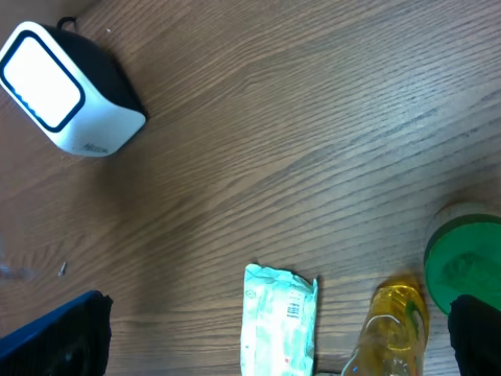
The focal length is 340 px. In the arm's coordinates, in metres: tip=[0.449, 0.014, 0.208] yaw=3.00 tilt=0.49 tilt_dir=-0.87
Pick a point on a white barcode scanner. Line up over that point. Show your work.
White barcode scanner: at (60, 77)
Spot straight below the gripper: (381, 202)
Offset right in the image ~ -0.299 m
Offset up in the image ~ 0.113 m
Image right, in the arm's axes = (cos(yaw), sin(yaw)) = (cos(3.00), sin(3.00)) = (-0.990, 0.141)
Image up, in the arm's axes = (-sin(yaw), cos(yaw)) = (-0.141, -0.990)
Move = offset right * image right + offset up * image up = -0.299 * (-0.990, 0.141) + 0.113 * (-0.141, -0.990) = (0.280, -0.154) m
New position = tip + move = (0.449, 0.014) + (0.280, -0.154) = (0.729, -0.140) m
Length of the move = sqrt(0.280**2 + (-0.154)**2) = 0.320 m
Lined up before moving (within 0.02 m)? 0.320 >= 0.02, so no
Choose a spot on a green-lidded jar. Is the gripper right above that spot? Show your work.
Green-lidded jar: at (484, 259)
Spot straight below the gripper: (381, 202)
Offset right in the image ~ 0.068 m
Offset up in the image ~ -0.017 m
Image right, in the arm's axes = (cos(yaw), sin(yaw)) = (cos(3.00), sin(3.00)) = (-0.990, 0.141)
Image up, in the arm's axes = (-sin(yaw), cos(yaw)) = (-0.141, -0.990)
Move = offset right * image right + offset up * image up = 0.068 * (-0.990, 0.141) + (-0.017) * (-0.141, -0.990) = (-0.065, 0.026) m
New position = tip + move = (0.449, 0.014) + (-0.065, 0.026) = (0.384, 0.040) m
Length of the move = sqrt((-0.065)**2 + 0.026**2) = 0.070 m
Lined up (within 0.02 m)? 0.070 >= 0.02, so no
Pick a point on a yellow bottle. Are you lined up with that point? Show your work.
Yellow bottle: at (387, 355)
Spot straight below the gripper: (381, 202)
Offset right in the image ~ 0.019 m
Offset up in the image ~ -0.081 m
Image right, in the arm's axes = (cos(yaw), sin(yaw)) = (cos(3.00), sin(3.00)) = (-0.990, 0.141)
Image up, in the arm's axes = (-sin(yaw), cos(yaw)) = (-0.141, -0.990)
Move = offset right * image right + offset up * image up = 0.019 * (-0.990, 0.141) + (-0.081) * (-0.141, -0.990) = (-0.007, 0.083) m
New position = tip + move = (0.449, 0.014) + (-0.007, 0.083) = (0.442, 0.097) m
Length of the move = sqrt((-0.007)**2 + 0.083**2) = 0.083 m
Lined up (within 0.02 m)? 0.083 >= 0.02, so no
